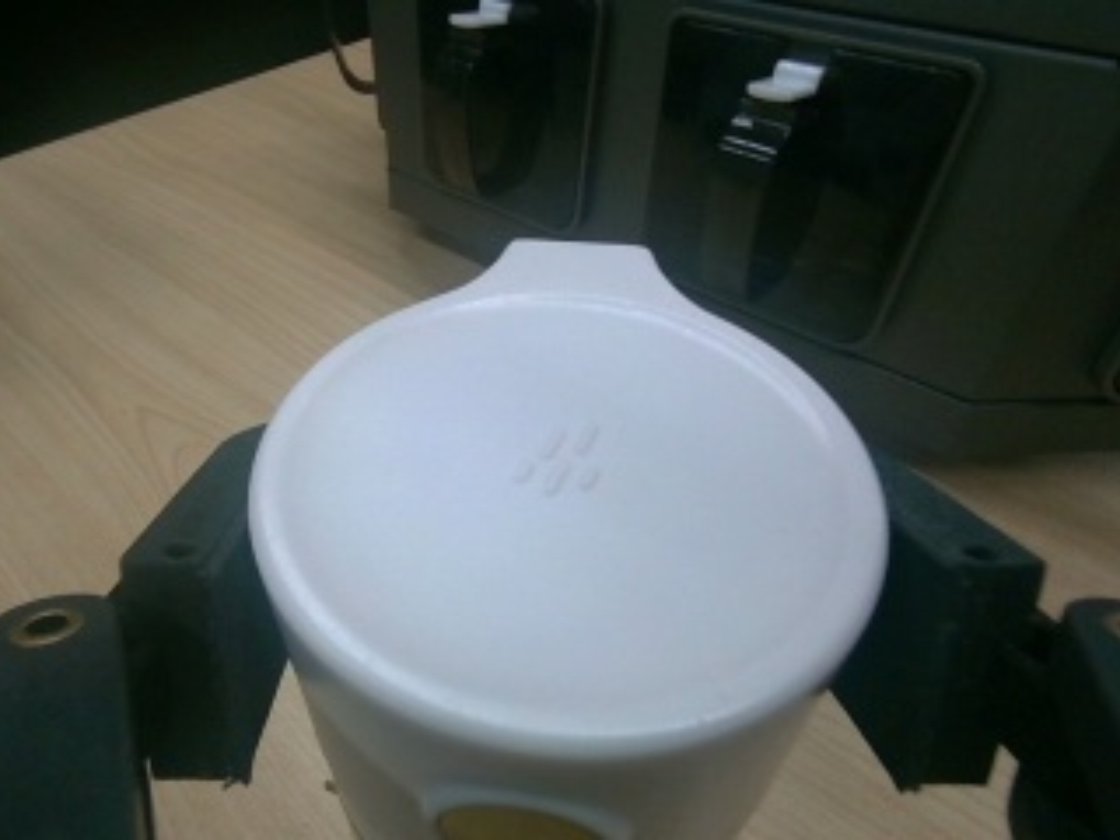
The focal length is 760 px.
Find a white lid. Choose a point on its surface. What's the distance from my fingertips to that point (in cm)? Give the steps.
Where the fingertips would meet: pixel (531, 465), depth: about 11.2 cm
White lid: pixel (568, 512), depth: about 7.3 cm
Forward = object depth - fingertip depth = 7.3 - 11.2 = -3.9 cm
Right of the fingertips: about 0.1 cm
Down from the fingertips: about 0.2 cm
Straight-line distance = sqrt(forward^2 + right^2 + down^2) = sqrt((-3.9)^2 + 0.1^2 + 0.2^2) = 3.9 cm
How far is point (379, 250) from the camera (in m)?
0.360
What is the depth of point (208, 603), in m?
0.069
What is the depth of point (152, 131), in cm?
49.6
